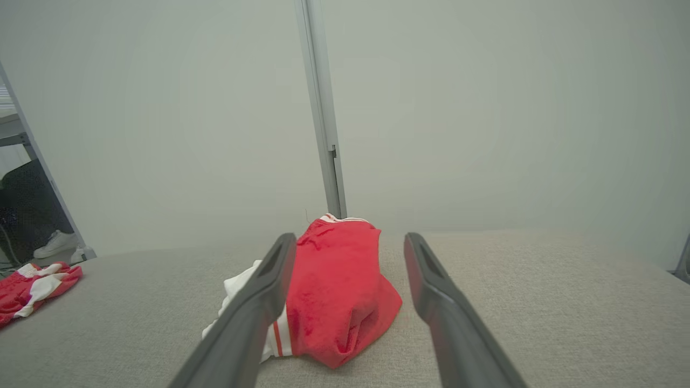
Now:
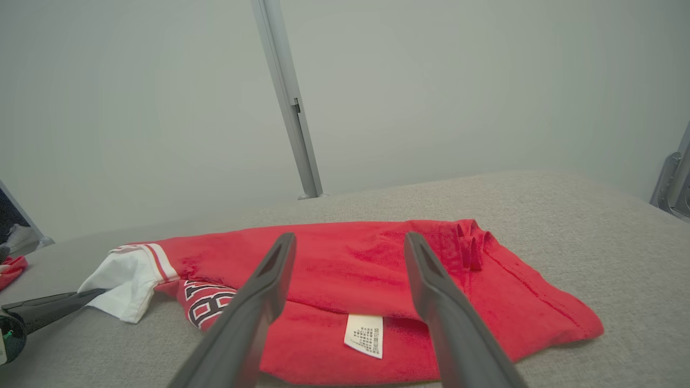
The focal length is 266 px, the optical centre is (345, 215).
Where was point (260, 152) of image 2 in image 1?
[295, 189]
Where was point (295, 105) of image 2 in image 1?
[332, 151]
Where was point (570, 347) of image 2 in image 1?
out of view
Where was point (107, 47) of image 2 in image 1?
[175, 89]
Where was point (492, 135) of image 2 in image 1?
[516, 190]
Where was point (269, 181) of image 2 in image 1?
[299, 216]
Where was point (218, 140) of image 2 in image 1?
[259, 176]
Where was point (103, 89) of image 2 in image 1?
[165, 123]
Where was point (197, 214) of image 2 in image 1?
[229, 240]
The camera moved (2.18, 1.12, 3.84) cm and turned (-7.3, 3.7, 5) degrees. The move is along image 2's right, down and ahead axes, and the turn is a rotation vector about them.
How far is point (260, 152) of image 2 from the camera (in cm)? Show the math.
Same point in image 1: (295, 189)
Lens distortion: small
With the camera's turn undone = (295, 189) rotated by (7.3, -3.7, -5) degrees = (272, 159)
Disparity in x = 272 - 260 = 12 px
Pixels from centre = 272 - 345 = -73 px
Depth = (focal length × move right - pixels from centre × move ahead) / disparity = (266 × 2.18 - (-73) × 3.84) / 12 = (579.88 - (-280.32)) / 12 = 860.2 / 12 = 71.7 cm
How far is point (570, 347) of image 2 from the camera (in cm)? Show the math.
Same point in image 1: out of view, so can't triangulate
Depth by eye ≈ 16.5 cm
